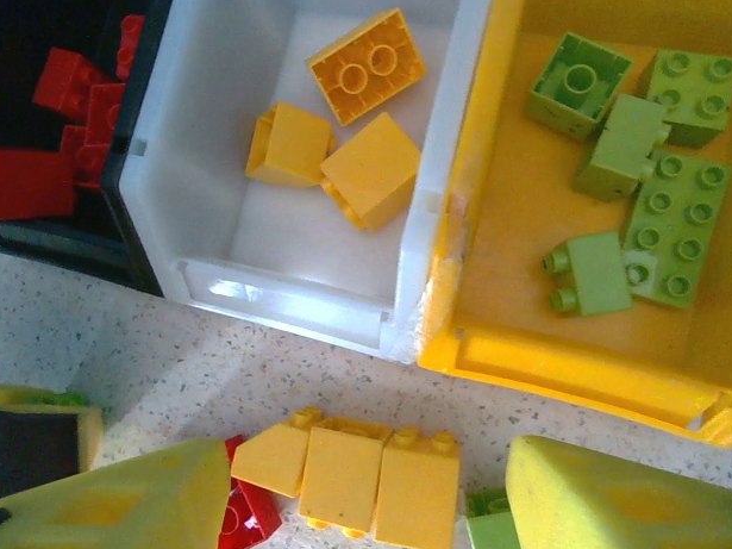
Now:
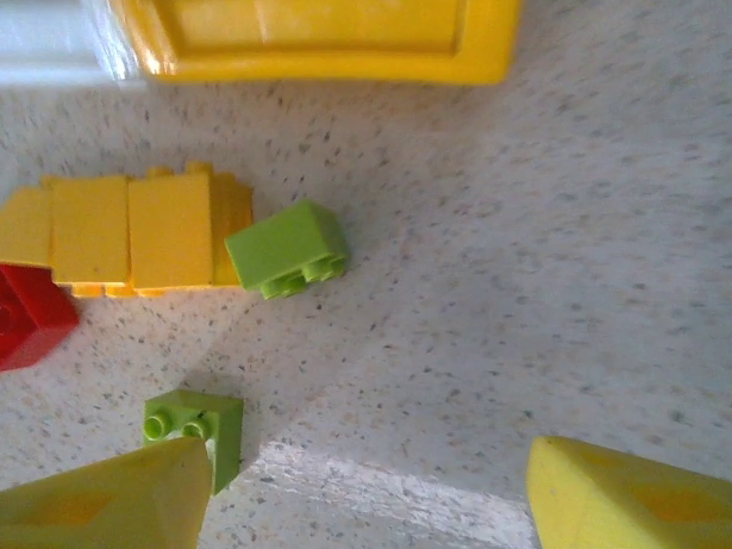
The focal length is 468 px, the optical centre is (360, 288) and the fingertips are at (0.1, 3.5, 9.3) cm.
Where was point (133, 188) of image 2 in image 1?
[387, 454]
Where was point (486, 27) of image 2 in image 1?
[729, 427]
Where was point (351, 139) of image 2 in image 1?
[557, 424]
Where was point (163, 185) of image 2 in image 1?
[417, 460]
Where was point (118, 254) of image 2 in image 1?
[364, 507]
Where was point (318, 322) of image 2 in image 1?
out of view
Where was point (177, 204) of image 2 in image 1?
[427, 480]
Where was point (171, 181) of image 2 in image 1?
[425, 459]
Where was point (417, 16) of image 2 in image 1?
[670, 399]
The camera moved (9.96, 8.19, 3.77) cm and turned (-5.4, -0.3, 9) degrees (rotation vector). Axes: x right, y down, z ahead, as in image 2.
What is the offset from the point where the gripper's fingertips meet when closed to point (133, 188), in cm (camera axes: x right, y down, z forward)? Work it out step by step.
Same point in image 1: (387, 454)
Lens distortion: small
Without the rotation = (387, 454) rotated by (5.4, 0.3, -9) degrees = (410, 400)
Shift in x = 410 - 133 = 277 px
Pixels from centre = 410 - 360 = 50 px
Depth = (focal length * move right - pixels from centre * move ahead) / shift = (468 * 9.96 - 50 * 3.77) / 277 = (4661.28 - 188.5) / 277 = 4472.78 / 277 = 16.1 cm
Right of the camera = (x - centre x) * depth / focal length = (133 - 360) * 16.1 / 468 = -7.8 cm
Down from the camera = (y - centre y) * depth / focal length = (188 - 288) * 16.1 / 468 = -3.4 cm
From the fingertips = (right, down, depth) - fingertips = (-7.8, -3.4, 16.1) - (0.1, 3.5, 9.3) = (-7.9, -6.9, 6.8) cm
Between the fingers? no
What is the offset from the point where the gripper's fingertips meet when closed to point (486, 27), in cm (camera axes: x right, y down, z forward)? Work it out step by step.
Same point in image 1: (729, 427)
Lens distortion: small
Without the rotation = (729, 427) rotated by (5.4, 0.3, -9) degrees = (740, 323)
Shift in y = 323 - 27 = 296 px
Pixels from centre = 323 - 288 = 35 px
Depth = (focal length * move down - pixels from centre * move ahead) / shift = (468 * 8.19 - 35 * 3.77) / 296 = (3832.92 - 131.95) / 296 = 3700.97 / 296 = 12.5 cm
Right of the camera = (x - centre x) * depth / focal length = (486 - 360) * 12.5 / 468 = 3.4 cm
Down from the camera = (y - centre y) * depth / focal length = (27 - 288) * 12.5 / 468 = -7.0 cm
From the fingertips = (right, down, depth) - fingertips = (3.4, -7.0, 12.5) - (0.1, 3.5, 9.3) = (3.3, -10.5, 3.2) cm
Between the fingers? no
